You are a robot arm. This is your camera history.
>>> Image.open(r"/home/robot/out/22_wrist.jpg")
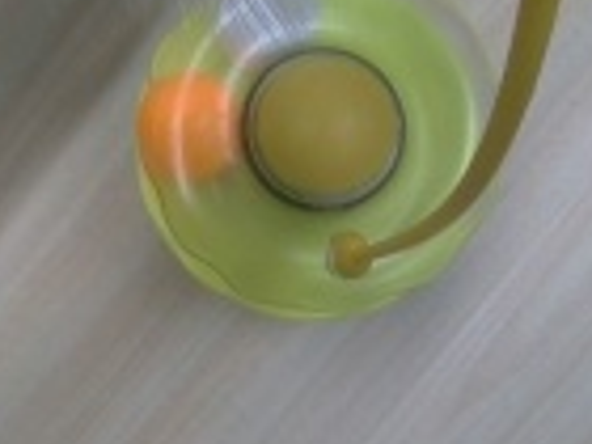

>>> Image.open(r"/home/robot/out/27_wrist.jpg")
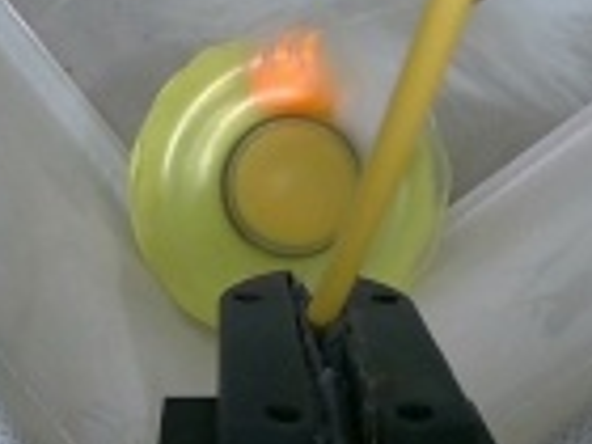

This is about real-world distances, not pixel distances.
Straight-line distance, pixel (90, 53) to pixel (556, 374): 0.208m.
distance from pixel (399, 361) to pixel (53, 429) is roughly 0.054m
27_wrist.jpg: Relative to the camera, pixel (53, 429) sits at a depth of 0.124m.
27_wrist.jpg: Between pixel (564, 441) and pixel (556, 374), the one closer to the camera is pixel (564, 441).
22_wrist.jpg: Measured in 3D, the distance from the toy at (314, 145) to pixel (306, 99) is 0.011m.
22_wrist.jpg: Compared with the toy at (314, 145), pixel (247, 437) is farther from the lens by 0.049m.
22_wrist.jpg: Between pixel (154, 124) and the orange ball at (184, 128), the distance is 0.007m.
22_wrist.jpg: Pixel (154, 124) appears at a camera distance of 0.213m.
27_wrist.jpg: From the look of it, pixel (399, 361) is 0.098m from the camera.
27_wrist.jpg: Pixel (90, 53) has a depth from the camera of 0.297m.
